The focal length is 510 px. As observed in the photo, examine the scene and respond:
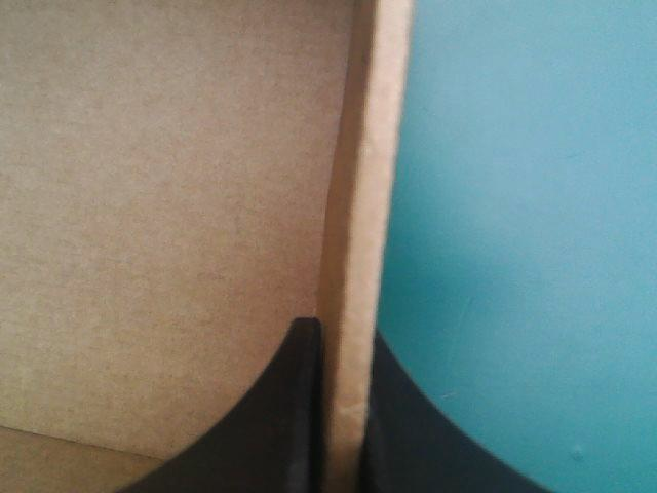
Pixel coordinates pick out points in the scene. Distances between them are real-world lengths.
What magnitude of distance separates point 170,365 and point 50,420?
0.153 feet

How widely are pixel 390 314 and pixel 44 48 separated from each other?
0.512ft

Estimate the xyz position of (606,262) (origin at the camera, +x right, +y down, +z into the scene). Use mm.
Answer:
(98, 14, 180)

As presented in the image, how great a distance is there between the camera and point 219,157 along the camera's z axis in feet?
0.574

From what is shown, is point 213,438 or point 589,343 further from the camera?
point 589,343

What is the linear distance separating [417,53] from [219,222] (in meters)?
0.092

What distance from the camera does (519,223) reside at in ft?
0.600

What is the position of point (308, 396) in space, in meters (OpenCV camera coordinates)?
(-0.003, 0.029, 0.085)

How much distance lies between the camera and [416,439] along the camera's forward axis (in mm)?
73

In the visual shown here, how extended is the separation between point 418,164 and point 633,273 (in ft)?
0.275

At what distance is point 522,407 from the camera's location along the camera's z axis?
0.616 ft

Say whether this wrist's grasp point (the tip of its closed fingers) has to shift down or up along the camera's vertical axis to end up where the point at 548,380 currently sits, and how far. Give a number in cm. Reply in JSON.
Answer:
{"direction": "down", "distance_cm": 2.5}

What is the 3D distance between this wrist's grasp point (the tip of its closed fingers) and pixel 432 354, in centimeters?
8.0

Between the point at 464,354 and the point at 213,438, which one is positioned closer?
the point at 213,438

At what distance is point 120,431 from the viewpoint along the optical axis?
174 millimetres

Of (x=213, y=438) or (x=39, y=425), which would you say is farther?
(x=39, y=425)

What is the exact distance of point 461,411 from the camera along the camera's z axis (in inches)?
7.51

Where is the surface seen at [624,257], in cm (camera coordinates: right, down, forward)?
(10.4, 1.2, 17.9)

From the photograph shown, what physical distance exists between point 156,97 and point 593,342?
177 mm

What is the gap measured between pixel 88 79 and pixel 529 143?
156 millimetres

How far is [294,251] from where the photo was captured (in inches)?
6.80

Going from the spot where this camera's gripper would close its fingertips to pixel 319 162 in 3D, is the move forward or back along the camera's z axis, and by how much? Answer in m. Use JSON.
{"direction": "forward", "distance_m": 0.050}

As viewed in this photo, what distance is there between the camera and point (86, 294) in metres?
0.177

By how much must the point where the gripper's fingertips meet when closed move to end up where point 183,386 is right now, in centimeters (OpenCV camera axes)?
(-5.0, 2.3, 5.1)

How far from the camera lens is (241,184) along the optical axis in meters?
0.174
